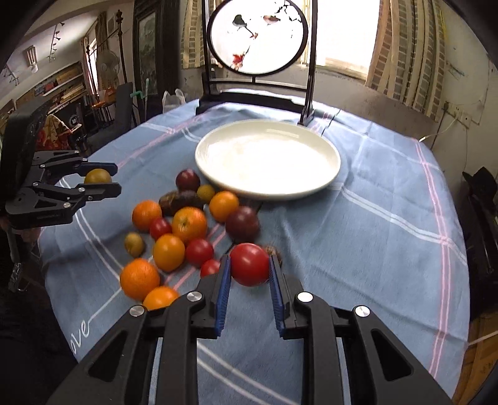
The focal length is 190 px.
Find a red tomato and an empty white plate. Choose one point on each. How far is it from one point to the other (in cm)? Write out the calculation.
Red tomato: pixel (249, 264), depth ≈ 10.8 cm
Empty white plate: pixel (268, 159), depth ≈ 34.5 cm
Gap across the image ≈ 13.2 cm
Depth gap = 34.5 - 10.8 = 23.7 cm
Distance = √(gap across the image² + depth gap²) = √(13.2² + 23.7²) = 27.1 cm
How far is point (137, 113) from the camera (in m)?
1.695
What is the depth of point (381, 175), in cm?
33.1
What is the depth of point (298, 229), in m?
0.239
